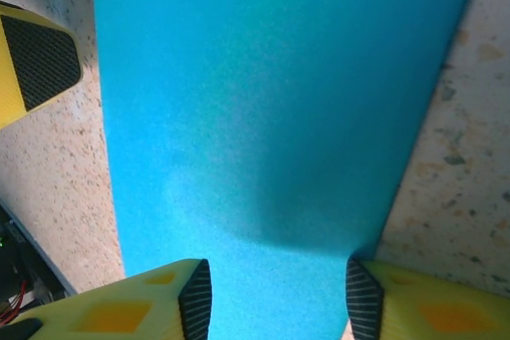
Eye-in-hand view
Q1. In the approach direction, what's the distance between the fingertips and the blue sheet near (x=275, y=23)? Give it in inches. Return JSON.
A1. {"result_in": 0.5}

